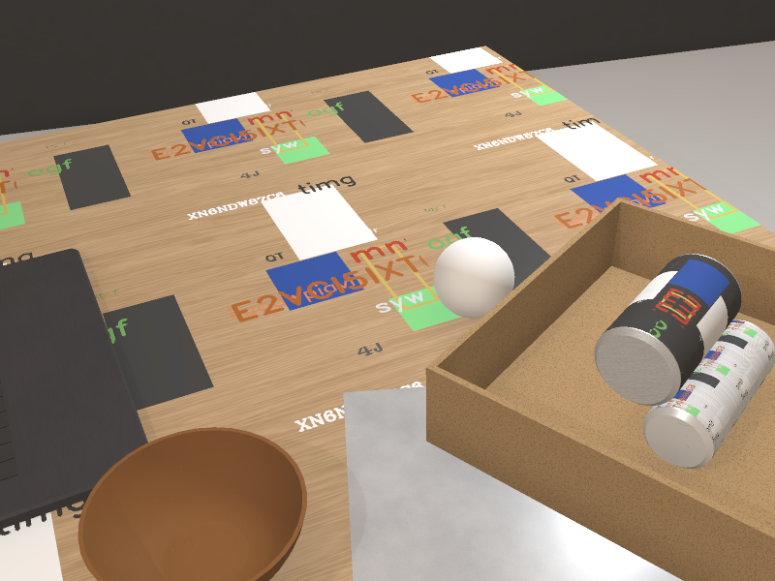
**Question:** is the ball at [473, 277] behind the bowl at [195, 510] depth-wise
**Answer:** yes

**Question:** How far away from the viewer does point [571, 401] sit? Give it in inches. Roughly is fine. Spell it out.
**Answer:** twenty-eight inches

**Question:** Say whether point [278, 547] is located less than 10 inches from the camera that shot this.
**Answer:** no

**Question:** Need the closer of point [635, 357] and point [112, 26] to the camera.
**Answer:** point [635, 357]

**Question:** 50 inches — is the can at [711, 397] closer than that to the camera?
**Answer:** yes

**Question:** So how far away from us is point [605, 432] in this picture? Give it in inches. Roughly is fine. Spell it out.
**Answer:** twenty-seven inches

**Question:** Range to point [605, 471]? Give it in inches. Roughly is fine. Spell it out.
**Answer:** twenty-two inches

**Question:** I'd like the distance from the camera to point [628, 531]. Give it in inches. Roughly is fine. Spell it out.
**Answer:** twenty-three inches

